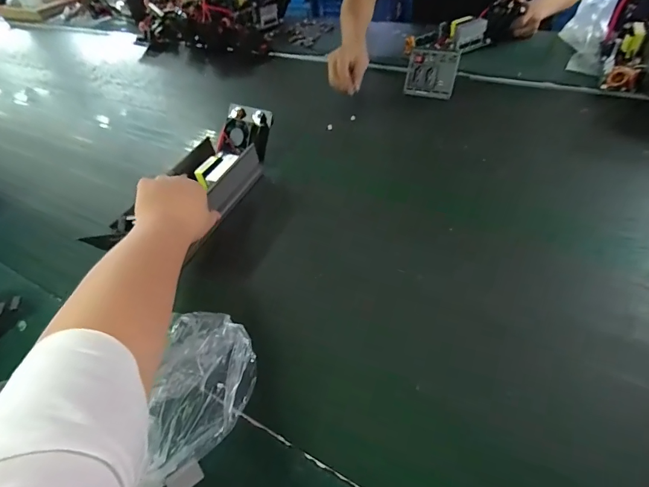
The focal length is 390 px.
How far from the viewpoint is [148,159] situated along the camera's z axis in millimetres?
840

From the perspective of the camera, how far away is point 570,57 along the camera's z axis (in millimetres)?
848

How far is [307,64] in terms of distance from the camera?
0.941m

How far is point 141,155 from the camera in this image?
845mm

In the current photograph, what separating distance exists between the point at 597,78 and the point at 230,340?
853 millimetres

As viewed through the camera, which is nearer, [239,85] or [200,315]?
[200,315]

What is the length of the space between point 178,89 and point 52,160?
0.365m

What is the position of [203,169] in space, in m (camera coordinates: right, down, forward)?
(-0.196, -0.120, 0.634)

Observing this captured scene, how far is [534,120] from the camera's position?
82.2 centimetres

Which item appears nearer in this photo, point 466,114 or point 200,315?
point 200,315

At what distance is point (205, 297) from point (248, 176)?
22.6 centimetres

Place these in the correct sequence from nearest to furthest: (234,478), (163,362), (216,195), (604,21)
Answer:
(234,478)
(163,362)
(216,195)
(604,21)

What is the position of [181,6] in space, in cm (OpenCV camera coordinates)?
(-42.6, -70.2, 118.0)

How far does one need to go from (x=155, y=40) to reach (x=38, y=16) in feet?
2.882

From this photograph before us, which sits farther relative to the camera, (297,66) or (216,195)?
(297,66)

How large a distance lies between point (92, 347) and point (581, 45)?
41.14 inches

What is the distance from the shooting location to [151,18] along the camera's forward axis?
123.7 centimetres

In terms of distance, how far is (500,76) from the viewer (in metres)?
0.850

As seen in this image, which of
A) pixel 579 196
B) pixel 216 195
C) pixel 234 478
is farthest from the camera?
pixel 579 196

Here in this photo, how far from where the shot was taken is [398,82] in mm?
890

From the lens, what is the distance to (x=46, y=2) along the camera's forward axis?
179.3 centimetres

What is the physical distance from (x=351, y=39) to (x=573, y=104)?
1.541 ft

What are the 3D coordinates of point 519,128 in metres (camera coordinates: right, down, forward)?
(0.418, -0.246, 0.840)
